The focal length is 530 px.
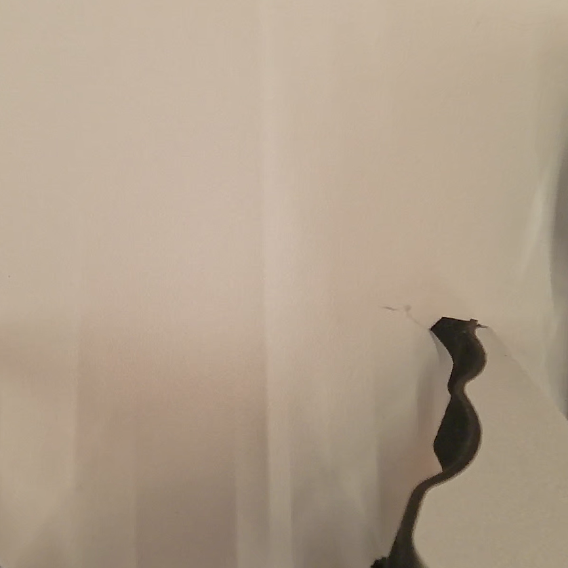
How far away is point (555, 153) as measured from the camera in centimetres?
17.2

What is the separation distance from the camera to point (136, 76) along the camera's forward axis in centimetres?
16.0

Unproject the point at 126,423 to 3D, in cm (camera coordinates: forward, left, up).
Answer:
(13.0, 4.2, -3.7)

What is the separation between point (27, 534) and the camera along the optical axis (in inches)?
4.61

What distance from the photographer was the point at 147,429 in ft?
0.427

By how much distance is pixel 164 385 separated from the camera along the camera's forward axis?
0.134 meters

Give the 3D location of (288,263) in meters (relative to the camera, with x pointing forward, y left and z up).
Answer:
(0.150, 0.001, 0.005)

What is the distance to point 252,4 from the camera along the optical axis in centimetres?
17.3

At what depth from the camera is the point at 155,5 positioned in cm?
16.8

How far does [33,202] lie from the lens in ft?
0.472

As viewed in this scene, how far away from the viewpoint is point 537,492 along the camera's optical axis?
0.271ft
